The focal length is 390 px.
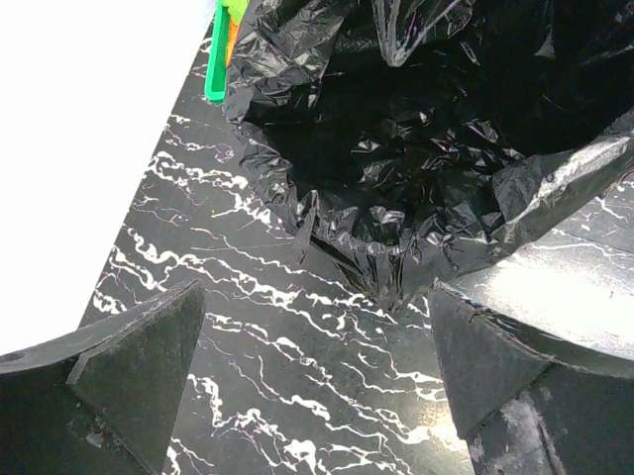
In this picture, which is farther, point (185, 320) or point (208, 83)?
point (208, 83)

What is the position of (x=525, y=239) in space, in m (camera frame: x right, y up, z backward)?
(0.101, 0.001, -0.187)

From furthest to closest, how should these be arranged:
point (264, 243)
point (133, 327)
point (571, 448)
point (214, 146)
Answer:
point (214, 146) → point (264, 243) → point (133, 327) → point (571, 448)

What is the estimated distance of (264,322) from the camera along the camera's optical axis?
1.688 ft

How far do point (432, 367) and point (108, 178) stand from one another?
1.724 ft

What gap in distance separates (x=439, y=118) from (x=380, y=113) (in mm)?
60

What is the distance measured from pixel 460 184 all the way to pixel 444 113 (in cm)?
20.5

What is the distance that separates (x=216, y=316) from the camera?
1.768ft

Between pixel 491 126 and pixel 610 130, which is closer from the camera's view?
pixel 610 130

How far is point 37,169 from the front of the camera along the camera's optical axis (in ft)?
1.592

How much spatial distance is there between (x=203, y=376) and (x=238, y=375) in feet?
0.177

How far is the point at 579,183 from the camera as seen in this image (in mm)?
174

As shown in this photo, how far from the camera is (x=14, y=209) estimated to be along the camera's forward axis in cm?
47.6

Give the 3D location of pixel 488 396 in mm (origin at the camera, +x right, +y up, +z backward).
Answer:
(45, -41, -100)

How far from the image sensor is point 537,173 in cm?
18.1

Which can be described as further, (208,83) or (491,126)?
(208,83)

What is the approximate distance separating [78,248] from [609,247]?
69.0 cm

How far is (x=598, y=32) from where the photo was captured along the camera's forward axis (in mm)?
232

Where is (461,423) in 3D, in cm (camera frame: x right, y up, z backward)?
(4.4, -5.6, -11.8)

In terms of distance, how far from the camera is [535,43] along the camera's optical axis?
0.289 meters

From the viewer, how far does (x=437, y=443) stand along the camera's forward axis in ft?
1.390

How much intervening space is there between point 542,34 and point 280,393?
1.498 ft

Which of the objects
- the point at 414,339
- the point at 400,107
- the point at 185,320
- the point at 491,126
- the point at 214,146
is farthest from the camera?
the point at 214,146
